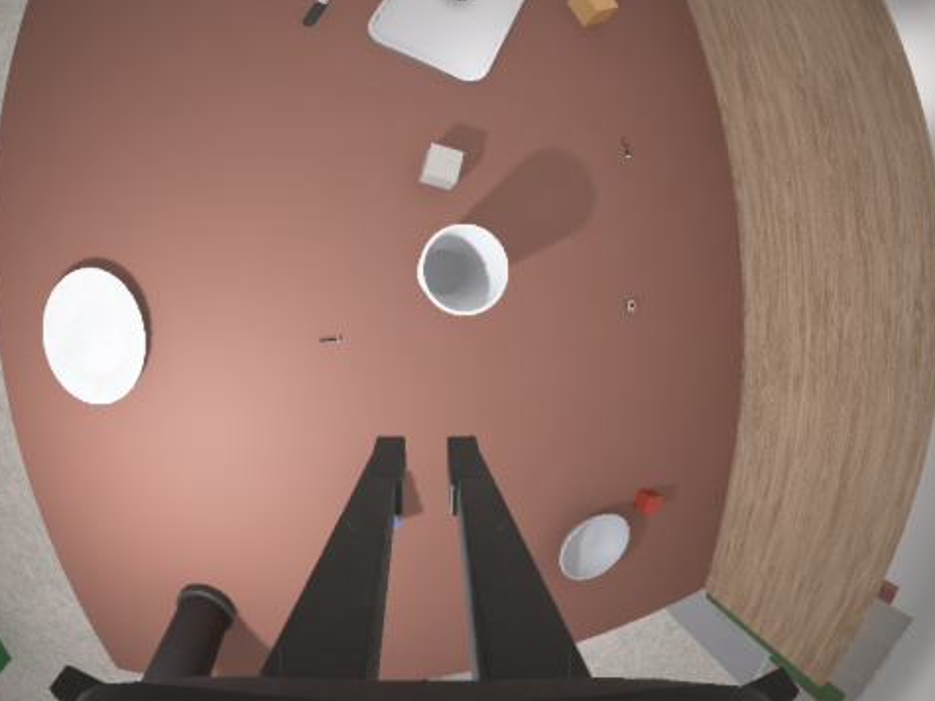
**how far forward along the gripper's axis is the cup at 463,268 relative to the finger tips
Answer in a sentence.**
Depth-wise, along the approach, the cup at 463,268 lies in front of the fingers by 38.7 centimetres.

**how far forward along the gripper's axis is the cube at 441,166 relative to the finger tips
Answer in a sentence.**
Depth-wise, along the approach, the cube at 441,166 lies in front of the fingers by 36.2 centimetres.

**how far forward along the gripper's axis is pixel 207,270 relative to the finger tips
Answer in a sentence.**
Depth-wise, along the approach, pixel 207,270 lies in front of the fingers by 34.6 centimetres.

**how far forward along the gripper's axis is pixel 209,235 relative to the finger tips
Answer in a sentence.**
Depth-wise, along the approach, pixel 209,235 lies in front of the fingers by 35.1 centimetres.

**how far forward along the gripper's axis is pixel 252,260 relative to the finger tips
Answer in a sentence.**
Depth-wise, along the approach, pixel 252,260 lies in front of the fingers by 35.6 centimetres.

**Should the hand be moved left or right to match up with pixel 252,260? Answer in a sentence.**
Horizontally, pixel 252,260 is offset from the gripper to the left.

